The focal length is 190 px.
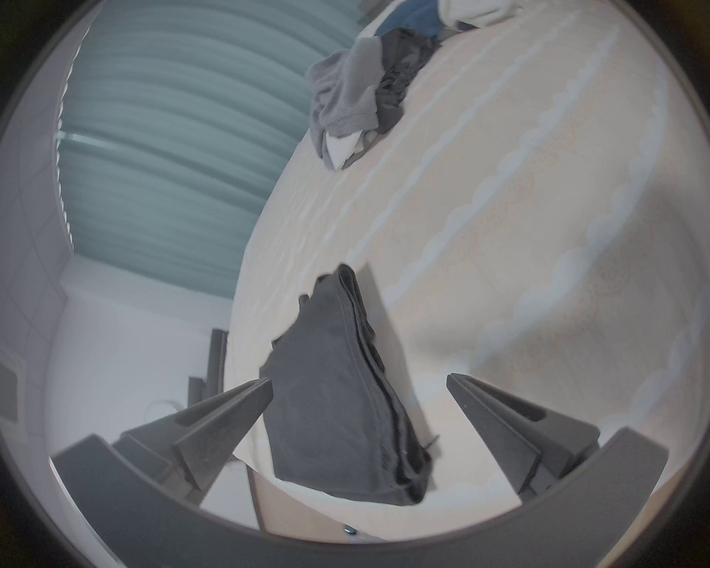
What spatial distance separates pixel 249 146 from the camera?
113.8 centimetres

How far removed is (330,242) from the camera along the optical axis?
26.9cm

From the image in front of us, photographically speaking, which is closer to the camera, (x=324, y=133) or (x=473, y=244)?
(x=473, y=244)

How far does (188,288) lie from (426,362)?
3.006 m

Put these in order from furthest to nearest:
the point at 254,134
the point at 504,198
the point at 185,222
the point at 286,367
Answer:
1. the point at 185,222
2. the point at 254,134
3. the point at 286,367
4. the point at 504,198

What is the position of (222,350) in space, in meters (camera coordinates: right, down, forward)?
(-1.673, 0.838, 2.066)

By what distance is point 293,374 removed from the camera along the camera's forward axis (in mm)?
234

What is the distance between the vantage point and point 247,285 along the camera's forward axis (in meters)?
0.849

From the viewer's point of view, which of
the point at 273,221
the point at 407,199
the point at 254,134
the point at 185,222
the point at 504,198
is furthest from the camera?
the point at 185,222

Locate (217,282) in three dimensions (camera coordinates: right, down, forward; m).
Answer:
(-1.747, -0.029, 2.142)

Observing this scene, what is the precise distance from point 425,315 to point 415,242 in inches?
2.44

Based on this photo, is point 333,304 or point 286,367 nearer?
point 333,304

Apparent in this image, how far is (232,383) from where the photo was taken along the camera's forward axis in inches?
26.80

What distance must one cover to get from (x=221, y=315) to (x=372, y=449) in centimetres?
280.3

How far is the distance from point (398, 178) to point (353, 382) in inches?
8.13

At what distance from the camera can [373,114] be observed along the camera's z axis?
202mm

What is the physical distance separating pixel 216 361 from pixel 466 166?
9.058 ft

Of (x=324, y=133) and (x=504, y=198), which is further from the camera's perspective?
(x=324, y=133)

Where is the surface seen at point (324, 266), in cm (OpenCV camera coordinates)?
(-4.2, -2.5, 26.5)

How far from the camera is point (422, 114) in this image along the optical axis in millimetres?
183

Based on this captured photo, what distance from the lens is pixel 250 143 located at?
1123mm

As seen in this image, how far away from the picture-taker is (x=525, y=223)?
0.291 ft

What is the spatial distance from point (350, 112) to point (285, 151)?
1416mm
